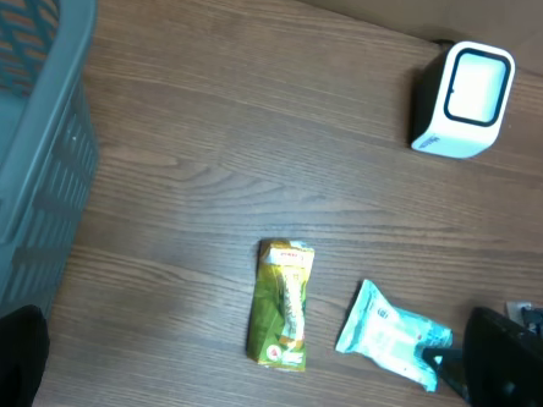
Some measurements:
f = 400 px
The along-axis distance from the fingertips to the green packet at pixel (387, 334) works out to 26.6 centimeters.
Seen from the wrist camera, the green packet at pixel (387, 334) is offset from the fingertips by 15.9 centimeters right.
